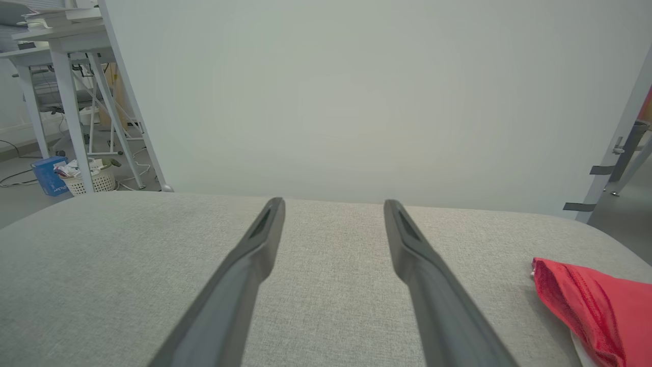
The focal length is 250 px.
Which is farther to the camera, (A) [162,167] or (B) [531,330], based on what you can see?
(A) [162,167]

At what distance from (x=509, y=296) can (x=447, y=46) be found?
1.466ft

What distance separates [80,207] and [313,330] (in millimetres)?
552

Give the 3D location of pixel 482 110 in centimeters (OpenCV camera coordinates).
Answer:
(33.0, -14.7, 51.3)

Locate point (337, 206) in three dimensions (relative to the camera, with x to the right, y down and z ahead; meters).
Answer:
(0.025, 0.046, 0.465)

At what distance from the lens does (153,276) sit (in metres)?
0.301

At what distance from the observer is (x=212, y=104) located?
67.3cm

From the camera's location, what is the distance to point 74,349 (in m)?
0.224

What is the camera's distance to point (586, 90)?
0.450m

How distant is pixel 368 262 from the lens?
31.1 cm

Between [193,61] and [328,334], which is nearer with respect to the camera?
[328,334]

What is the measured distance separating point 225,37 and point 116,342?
608 millimetres

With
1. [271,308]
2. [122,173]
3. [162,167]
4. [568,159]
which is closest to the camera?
[271,308]

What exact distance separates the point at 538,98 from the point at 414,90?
238 mm

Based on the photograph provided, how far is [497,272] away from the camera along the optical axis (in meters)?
0.290

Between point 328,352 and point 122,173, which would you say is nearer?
point 328,352

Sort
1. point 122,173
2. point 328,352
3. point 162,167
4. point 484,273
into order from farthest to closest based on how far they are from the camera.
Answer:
point 122,173 → point 162,167 → point 484,273 → point 328,352

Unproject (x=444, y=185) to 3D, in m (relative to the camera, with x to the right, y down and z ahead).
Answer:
(0.294, 0.009, 0.604)

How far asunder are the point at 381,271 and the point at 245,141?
1.773 ft

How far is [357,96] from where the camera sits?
1.857 ft

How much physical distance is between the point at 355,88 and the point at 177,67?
0.476 metres

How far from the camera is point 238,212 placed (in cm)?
43.6

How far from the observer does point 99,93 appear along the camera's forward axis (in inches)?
83.64
